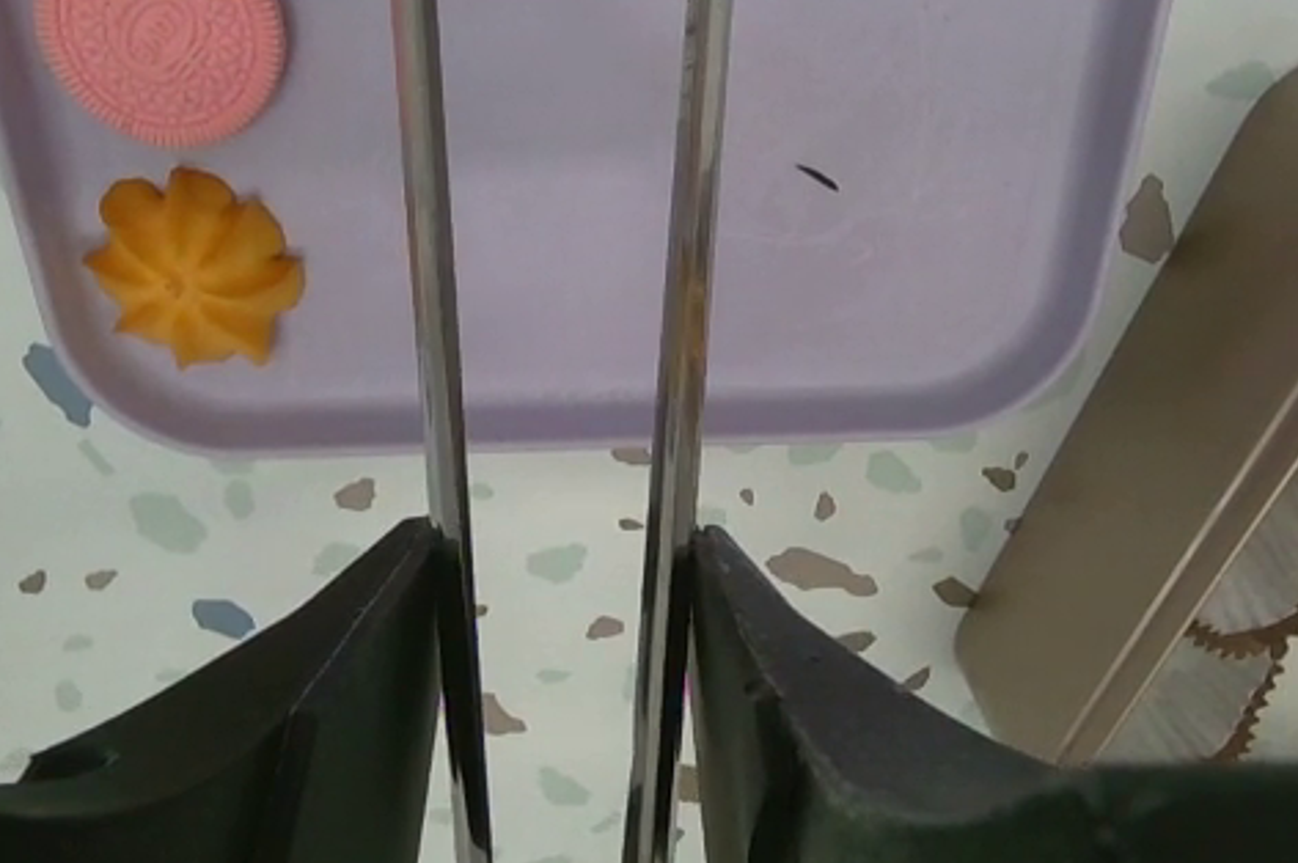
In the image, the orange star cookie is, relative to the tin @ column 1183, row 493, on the left.
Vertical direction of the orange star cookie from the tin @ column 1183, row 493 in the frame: up
